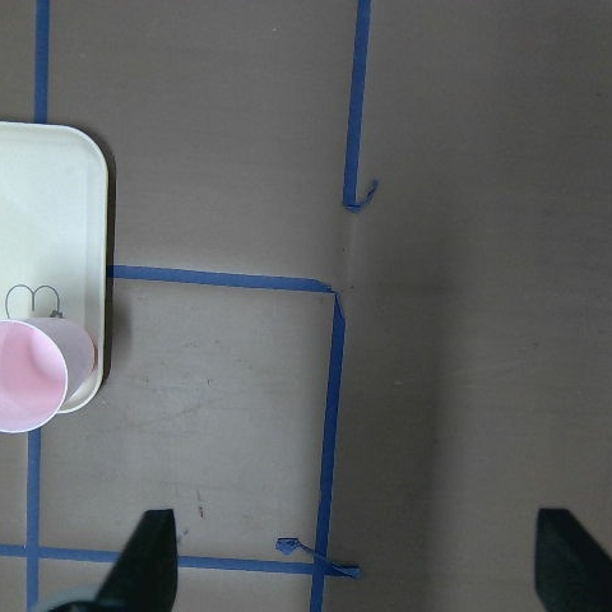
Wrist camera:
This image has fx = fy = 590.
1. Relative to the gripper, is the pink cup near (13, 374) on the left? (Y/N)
Y
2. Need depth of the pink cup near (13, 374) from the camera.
Roughly 0.443 meters.
